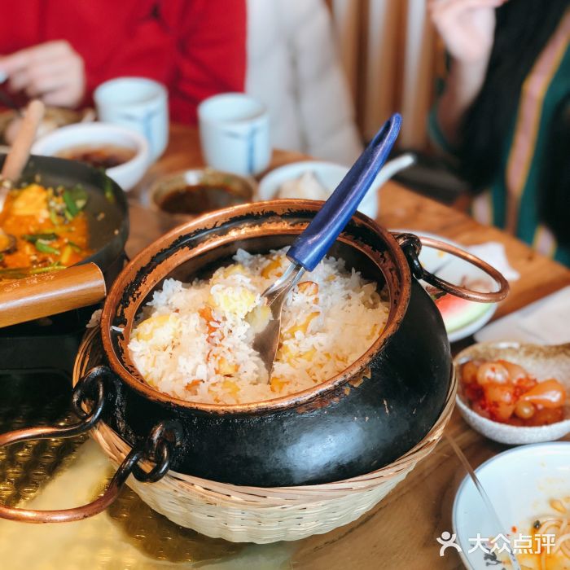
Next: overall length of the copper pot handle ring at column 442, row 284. 80mm
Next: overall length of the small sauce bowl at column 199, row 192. 103mm
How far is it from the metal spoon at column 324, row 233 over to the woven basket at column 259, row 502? 161mm
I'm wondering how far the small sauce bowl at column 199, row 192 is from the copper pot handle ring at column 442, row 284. 375mm
